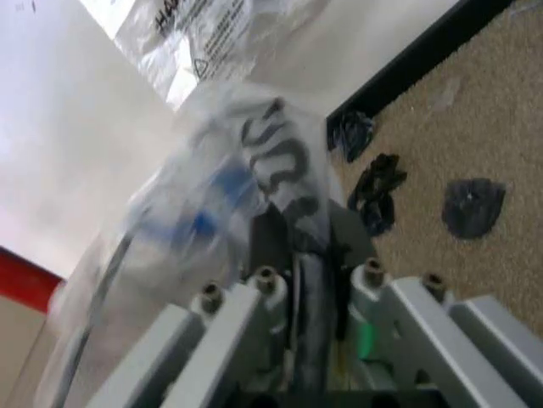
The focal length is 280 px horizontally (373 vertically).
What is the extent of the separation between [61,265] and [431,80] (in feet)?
3.003

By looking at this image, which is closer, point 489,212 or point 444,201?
point 489,212

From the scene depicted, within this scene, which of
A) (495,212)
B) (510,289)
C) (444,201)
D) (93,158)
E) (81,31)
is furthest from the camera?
(93,158)

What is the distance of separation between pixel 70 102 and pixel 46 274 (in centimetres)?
50.8

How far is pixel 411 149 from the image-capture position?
398 millimetres

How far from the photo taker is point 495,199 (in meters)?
0.296

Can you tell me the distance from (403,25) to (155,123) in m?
0.415

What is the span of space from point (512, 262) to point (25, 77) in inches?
27.03

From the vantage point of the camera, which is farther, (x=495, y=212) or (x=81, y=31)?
(x=81, y=31)

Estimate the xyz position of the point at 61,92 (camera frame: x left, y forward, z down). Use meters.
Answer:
(0.349, 0.457, -0.144)

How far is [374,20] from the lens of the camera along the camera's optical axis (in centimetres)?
39.4

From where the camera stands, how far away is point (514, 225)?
0.898 ft

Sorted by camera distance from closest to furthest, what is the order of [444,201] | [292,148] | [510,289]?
[292,148] < [510,289] < [444,201]

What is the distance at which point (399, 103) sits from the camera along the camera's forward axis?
0.446 metres

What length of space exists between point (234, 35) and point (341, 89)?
7.94 inches

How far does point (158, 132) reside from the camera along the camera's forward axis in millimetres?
496

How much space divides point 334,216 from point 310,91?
0.374 m

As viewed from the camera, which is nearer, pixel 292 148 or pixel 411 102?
pixel 292 148

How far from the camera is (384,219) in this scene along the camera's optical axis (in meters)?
0.381

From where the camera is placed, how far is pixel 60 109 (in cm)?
47.4

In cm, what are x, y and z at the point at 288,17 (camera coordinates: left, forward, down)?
(-2.3, 33.6, -17.4)

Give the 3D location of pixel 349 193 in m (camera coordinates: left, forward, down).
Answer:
(-0.131, 0.451, -0.016)

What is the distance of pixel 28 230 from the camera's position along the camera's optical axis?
658 mm
